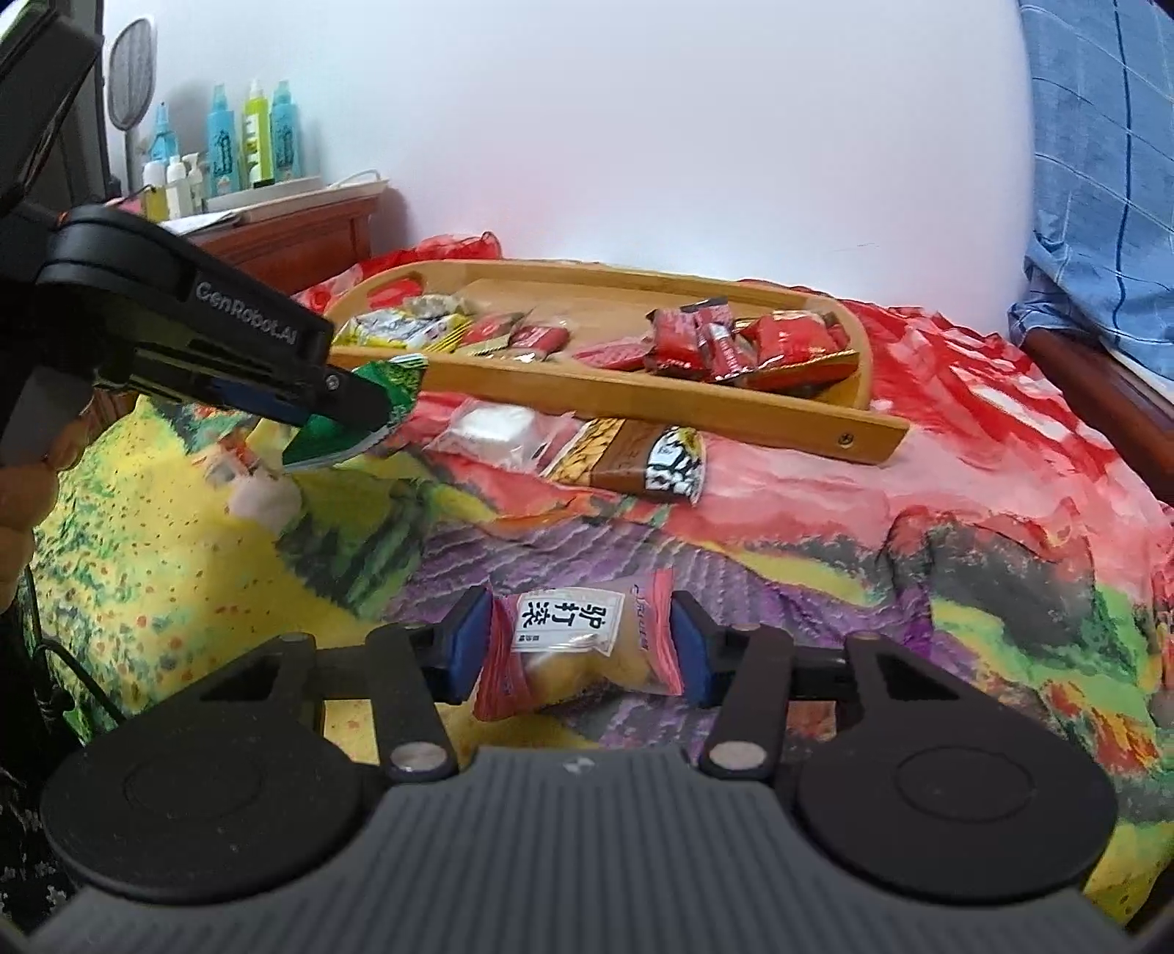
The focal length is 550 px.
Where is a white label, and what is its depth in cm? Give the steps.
Location: (556, 621)
Endpoints: (517, 618), (619, 622)
Apparent size = √((619 − 517)² + (622 − 618)²) = 102 px
Physical size ≈ 2.6 cm
Distance from the camera = focal length × physical size / apparent size = 550 × 2.6 / 102 = 14.0 cm
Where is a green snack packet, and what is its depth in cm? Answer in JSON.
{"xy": [323, 442], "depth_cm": 19.9}
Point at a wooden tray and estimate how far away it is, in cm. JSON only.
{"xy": [601, 303], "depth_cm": 43.5}
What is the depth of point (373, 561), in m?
0.203
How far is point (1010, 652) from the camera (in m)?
0.156
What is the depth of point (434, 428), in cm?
27.7
